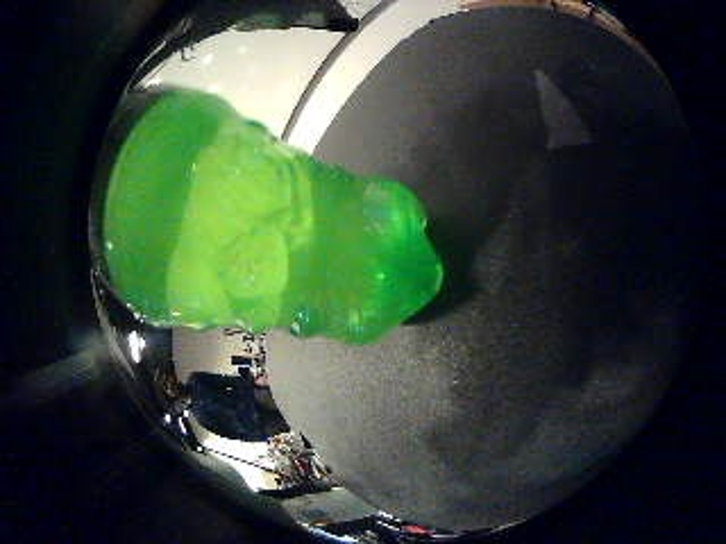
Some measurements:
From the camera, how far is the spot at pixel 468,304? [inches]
About 2.5 in.
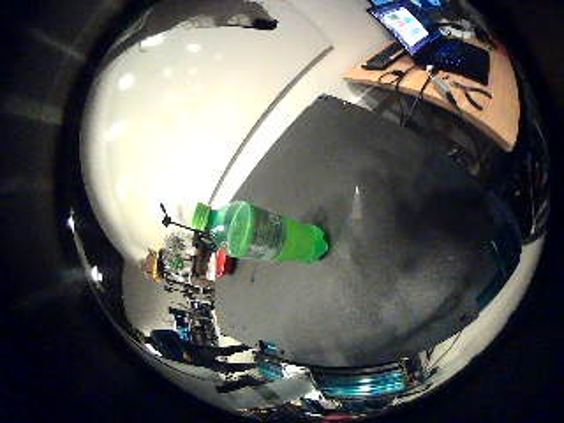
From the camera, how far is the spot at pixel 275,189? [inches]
About 20.1 in.
